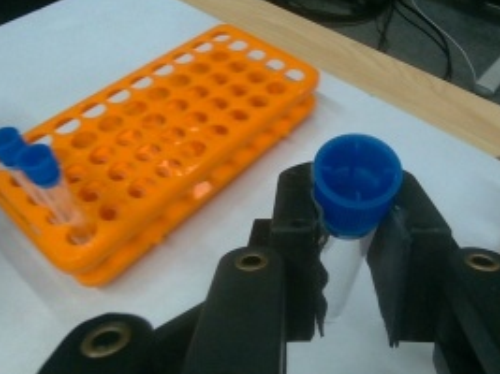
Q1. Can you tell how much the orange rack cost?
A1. No, the photo can't show its price

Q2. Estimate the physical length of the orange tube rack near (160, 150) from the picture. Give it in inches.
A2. 9in

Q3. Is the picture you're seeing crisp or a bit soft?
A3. A bit soft and grainy

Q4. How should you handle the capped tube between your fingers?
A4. Grip it gently and keep it upright so that it doesn't slip or get crushed.

